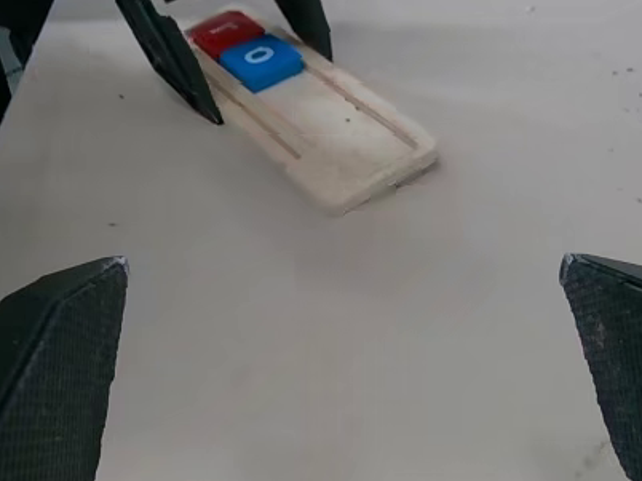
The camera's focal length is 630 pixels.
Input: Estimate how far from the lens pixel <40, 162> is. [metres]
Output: 0.264 m
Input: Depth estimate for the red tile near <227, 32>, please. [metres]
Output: 0.329 m
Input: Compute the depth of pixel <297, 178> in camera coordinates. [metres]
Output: 0.247 m
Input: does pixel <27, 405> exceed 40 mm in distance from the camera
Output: yes
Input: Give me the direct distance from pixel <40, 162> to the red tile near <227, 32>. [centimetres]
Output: 12.3 cm
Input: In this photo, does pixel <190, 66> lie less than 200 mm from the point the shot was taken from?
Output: no
